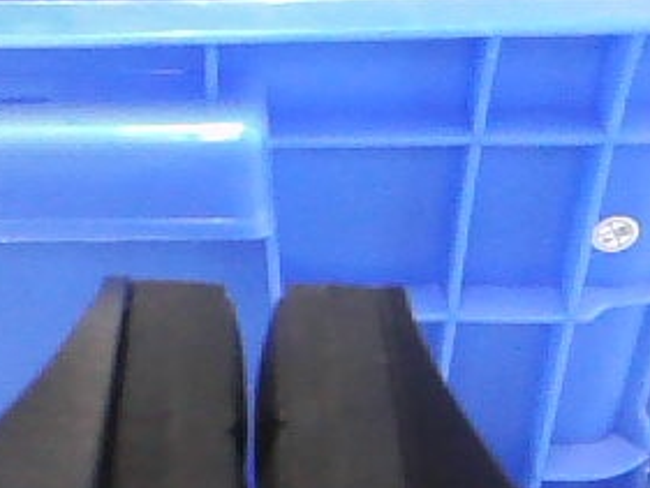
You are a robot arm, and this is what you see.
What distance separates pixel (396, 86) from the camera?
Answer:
Somewhere near 22.8 cm.
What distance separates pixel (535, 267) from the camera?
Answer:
Somewhere near 27.0 cm.
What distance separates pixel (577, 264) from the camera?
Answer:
Somewhere near 26.6 cm.
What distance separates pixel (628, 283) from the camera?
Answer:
Somewhere near 27.7 cm.
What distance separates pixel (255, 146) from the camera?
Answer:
Somewhere near 22.3 cm.
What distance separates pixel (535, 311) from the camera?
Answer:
Somewhere near 27.4 cm.
